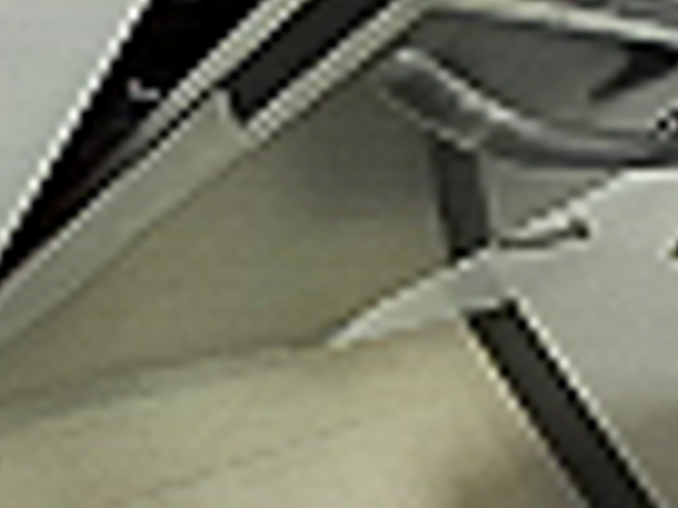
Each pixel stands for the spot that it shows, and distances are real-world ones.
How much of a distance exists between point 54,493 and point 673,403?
97.4 cm

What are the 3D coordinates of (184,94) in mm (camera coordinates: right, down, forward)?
(-103, -107, 598)

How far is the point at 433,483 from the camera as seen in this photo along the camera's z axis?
1.447 m

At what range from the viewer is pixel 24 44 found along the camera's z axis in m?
0.515

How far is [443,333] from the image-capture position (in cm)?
171.3

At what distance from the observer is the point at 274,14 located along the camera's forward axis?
0.539 meters

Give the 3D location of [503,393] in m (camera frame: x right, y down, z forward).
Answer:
(0.305, 0.259, 1.704)

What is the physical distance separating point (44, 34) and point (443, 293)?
1.009 meters

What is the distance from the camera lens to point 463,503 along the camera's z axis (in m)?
1.457

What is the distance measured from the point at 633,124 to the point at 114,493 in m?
0.732

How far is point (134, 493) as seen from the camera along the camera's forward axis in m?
1.122

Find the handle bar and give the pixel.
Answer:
(513, 134)

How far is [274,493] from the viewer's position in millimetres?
1249

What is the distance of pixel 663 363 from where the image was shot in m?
1.493

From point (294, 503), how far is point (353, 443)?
0.170 meters
